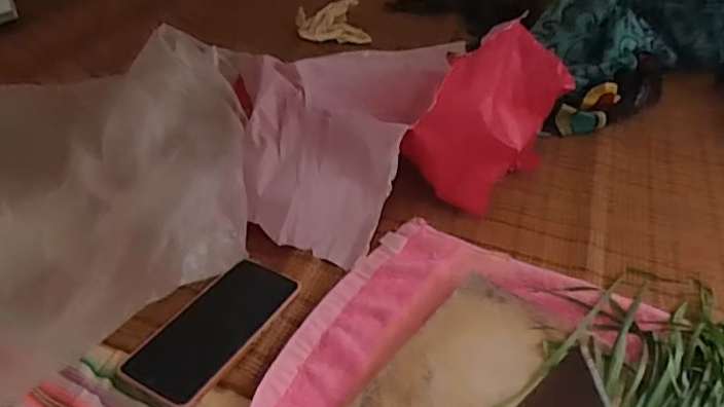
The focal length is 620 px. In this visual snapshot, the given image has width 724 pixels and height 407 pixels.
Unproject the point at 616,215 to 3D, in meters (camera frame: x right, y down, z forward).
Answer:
(0.290, 0.013, 0.708)

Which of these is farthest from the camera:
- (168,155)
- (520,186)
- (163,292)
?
(520,186)

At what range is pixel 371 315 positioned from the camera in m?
0.56

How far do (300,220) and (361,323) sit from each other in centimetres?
13.3

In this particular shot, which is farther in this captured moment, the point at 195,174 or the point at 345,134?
the point at 345,134

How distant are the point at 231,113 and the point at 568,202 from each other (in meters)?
0.40

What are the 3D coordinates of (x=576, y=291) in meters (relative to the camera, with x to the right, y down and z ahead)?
(0.205, 0.084, 0.595)

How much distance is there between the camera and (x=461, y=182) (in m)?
0.68

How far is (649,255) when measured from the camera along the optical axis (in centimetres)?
65.6

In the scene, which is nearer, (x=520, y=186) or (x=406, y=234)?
(x=406, y=234)

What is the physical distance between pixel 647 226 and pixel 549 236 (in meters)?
0.12

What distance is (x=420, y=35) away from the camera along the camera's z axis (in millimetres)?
1076

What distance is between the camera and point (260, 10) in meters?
1.08

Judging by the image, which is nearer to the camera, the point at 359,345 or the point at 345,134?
the point at 359,345

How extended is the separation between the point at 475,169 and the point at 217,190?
281 millimetres

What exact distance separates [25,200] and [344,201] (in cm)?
30.5

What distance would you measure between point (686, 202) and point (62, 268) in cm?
67.0

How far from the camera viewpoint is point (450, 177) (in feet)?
2.22

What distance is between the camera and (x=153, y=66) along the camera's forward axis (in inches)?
24.46

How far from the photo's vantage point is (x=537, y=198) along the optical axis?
2.389 ft

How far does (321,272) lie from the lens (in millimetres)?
608

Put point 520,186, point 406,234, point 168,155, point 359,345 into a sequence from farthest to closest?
1. point 520,186
2. point 406,234
3. point 168,155
4. point 359,345

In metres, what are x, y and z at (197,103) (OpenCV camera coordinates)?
(-0.167, -0.102, 0.634)
